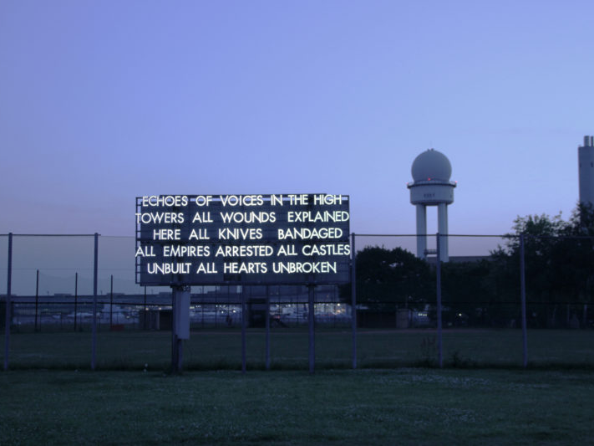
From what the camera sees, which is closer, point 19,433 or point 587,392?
point 19,433

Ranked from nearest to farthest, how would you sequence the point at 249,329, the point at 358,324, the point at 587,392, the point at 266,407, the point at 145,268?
the point at 266,407, the point at 587,392, the point at 145,268, the point at 358,324, the point at 249,329

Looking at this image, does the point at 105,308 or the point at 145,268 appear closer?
the point at 145,268

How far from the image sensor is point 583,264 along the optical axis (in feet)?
79.0

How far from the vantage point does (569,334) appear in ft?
84.5

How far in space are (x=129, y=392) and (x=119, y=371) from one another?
444cm

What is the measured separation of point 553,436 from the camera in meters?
9.55

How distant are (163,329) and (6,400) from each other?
74.9 ft

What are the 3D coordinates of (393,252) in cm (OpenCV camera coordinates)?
(357, 108, 2445)

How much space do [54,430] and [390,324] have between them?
768 inches

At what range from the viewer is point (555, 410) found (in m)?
11.7

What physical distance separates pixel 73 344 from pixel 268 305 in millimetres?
18655

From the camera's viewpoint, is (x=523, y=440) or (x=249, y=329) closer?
(x=523, y=440)

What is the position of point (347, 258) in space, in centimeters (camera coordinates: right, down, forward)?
(136, 94, 1768)

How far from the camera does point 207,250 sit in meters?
17.6

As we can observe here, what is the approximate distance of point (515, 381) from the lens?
16.3 m

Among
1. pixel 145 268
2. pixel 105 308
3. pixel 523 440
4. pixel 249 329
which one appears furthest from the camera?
pixel 249 329

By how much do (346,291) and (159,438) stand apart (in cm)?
1920

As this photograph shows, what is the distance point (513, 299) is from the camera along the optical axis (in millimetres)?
28154

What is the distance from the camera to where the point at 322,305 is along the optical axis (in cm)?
3075

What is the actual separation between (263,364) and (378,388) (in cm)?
556

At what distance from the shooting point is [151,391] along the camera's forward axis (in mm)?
14341

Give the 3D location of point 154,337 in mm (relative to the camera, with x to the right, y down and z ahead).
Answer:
(-8368, 6745, 39036)
